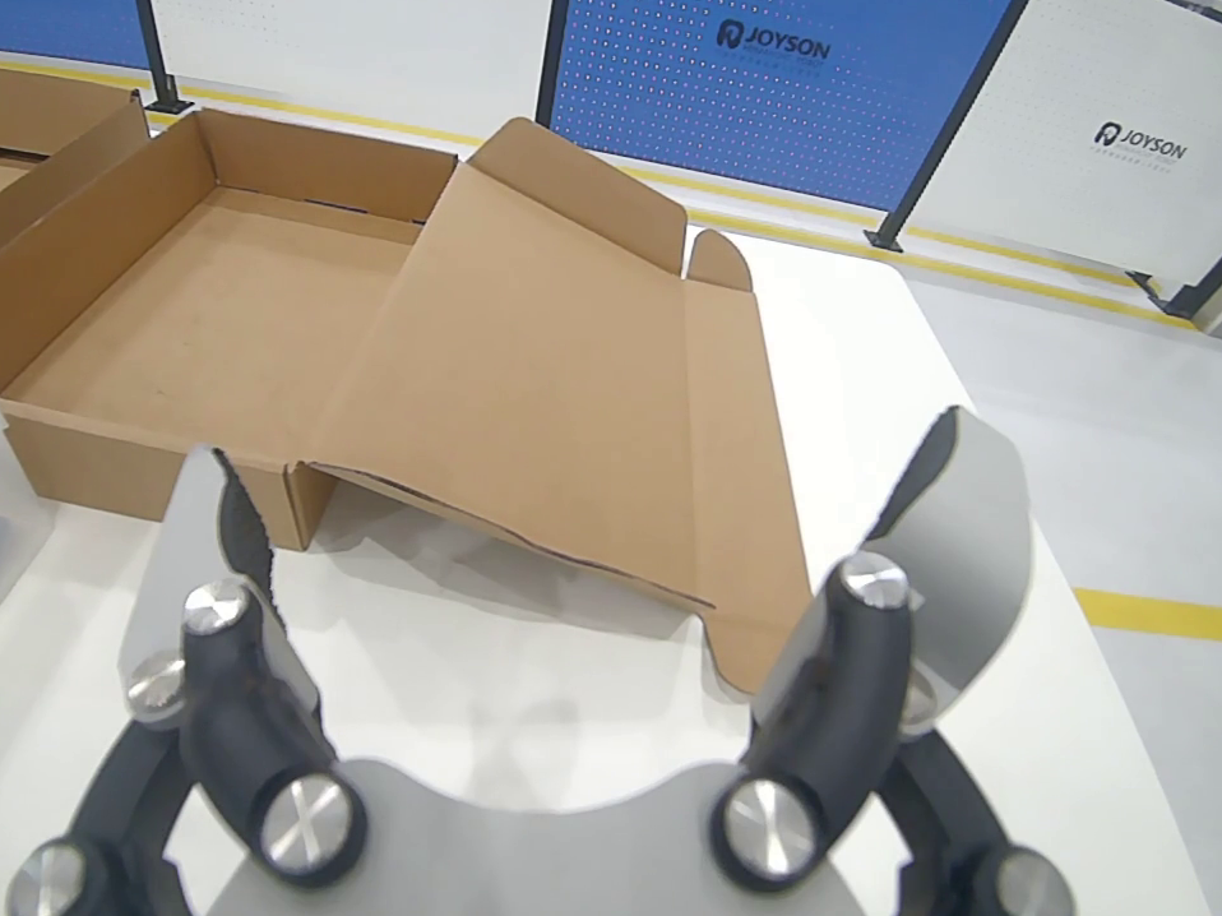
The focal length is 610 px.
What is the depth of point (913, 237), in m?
2.542
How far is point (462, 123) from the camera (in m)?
2.415
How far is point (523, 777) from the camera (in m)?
0.250
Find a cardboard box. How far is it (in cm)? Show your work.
Position in the image: (518, 364)
Opposite edges: (23, 235), (781, 445)
Size in pixels = √((781 − 23)² + (445 − 235)²) = 787 px
Real size ≈ 48.2 cm
Depth = focal length × real size ÷ size in pixels = 610 × 48.2 ÷ 787 = 37.4 cm
